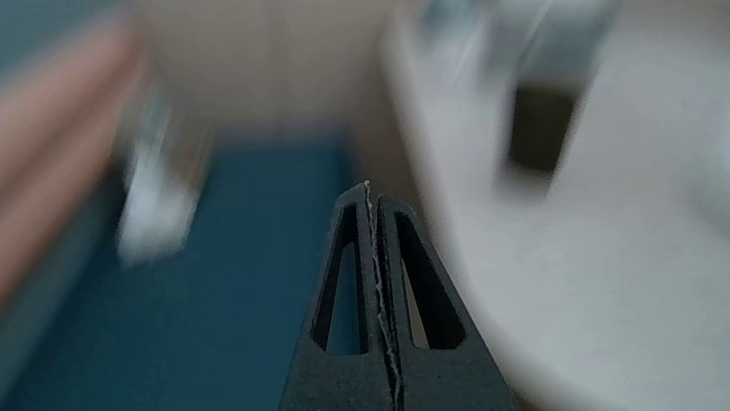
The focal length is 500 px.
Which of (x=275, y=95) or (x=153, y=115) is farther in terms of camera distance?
(x=275, y=95)

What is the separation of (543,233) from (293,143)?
98.7 centimetres

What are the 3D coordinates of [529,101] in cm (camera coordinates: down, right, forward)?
(-10.3, 16.2, 51.7)

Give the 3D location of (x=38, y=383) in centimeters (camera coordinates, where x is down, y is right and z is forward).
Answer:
(26.8, -49.3, 69.9)

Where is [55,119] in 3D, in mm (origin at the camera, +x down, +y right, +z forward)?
(-149, -539, 827)

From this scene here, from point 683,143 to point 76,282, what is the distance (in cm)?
98.5

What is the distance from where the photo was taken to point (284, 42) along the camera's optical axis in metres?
1.432

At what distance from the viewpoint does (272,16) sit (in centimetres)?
139.5

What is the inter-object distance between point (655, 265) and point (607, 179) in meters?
0.151

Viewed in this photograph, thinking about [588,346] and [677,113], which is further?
[677,113]

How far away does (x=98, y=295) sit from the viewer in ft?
2.816

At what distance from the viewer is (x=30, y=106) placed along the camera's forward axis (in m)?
0.780

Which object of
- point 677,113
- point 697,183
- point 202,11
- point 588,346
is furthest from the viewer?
point 202,11

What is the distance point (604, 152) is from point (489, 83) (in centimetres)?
27.5

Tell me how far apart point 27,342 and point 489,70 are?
879 millimetres

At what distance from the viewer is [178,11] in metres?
1.360

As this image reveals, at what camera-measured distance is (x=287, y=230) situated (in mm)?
1018

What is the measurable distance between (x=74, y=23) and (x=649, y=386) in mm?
1174

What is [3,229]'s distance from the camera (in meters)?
0.666

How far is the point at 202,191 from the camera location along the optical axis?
3.792ft

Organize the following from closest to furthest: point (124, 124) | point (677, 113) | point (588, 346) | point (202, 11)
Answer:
1. point (588, 346)
2. point (677, 113)
3. point (124, 124)
4. point (202, 11)

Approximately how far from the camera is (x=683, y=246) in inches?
18.34

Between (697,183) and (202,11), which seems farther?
(202,11)
